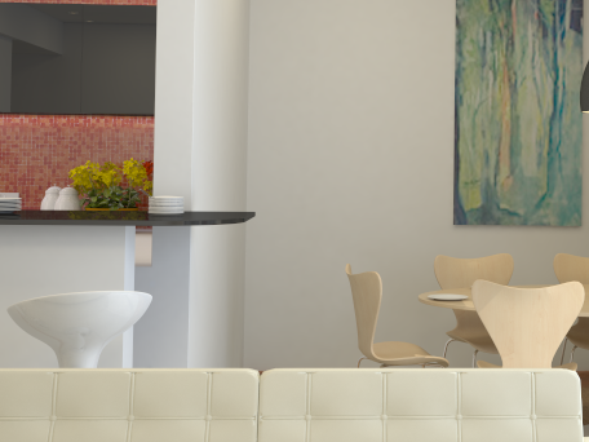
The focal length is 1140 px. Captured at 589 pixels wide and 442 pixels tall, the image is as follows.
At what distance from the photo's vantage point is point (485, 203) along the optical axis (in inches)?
286

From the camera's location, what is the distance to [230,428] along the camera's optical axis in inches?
110

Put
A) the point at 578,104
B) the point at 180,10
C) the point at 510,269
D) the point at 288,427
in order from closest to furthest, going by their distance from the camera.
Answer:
the point at 288,427 < the point at 180,10 < the point at 510,269 < the point at 578,104

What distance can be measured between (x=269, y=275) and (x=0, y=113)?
6.28ft

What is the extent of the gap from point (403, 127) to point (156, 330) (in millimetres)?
2881

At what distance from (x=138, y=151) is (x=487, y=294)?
9.76 feet

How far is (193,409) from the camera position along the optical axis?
282 cm

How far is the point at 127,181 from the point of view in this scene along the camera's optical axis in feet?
24.2

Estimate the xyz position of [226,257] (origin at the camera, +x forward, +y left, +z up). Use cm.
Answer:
(627, 36, -19)

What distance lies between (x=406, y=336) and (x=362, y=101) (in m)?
1.52

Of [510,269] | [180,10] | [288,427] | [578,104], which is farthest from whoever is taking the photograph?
[578,104]

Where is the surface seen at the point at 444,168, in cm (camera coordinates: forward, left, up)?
(727, -96, 33)

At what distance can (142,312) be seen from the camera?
12.8 ft

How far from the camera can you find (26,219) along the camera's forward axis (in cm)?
419

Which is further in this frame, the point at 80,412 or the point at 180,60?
the point at 180,60

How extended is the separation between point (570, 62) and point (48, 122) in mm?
3332

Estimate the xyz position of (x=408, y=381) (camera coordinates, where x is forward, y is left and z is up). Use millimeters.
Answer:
(2807, -279, -389)

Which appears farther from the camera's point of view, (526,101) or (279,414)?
(526,101)

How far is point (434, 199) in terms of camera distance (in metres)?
7.29

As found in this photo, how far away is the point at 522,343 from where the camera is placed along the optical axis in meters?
5.17

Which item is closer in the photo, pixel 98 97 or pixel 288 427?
pixel 288 427

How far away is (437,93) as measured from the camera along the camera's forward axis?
7.25 meters

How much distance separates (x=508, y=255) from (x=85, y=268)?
3.09 meters
